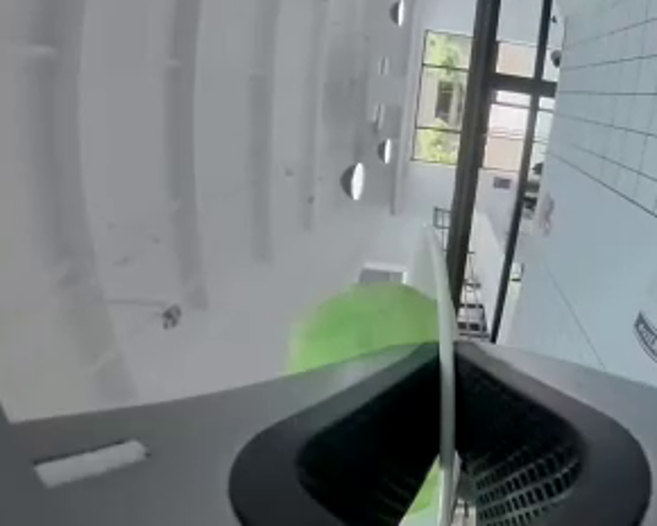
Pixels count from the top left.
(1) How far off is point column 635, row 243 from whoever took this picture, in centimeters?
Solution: Roughly 39.6 cm.
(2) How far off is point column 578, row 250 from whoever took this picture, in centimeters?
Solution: Roughly 60.6 cm.
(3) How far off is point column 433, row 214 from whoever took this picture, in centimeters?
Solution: Roughly 662.5 cm.
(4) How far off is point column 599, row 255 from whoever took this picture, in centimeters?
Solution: Roughly 51.6 cm.
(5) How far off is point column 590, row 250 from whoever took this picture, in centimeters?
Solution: Roughly 55.7 cm.
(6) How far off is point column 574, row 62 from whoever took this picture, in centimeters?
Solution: Roughly 60.3 cm.
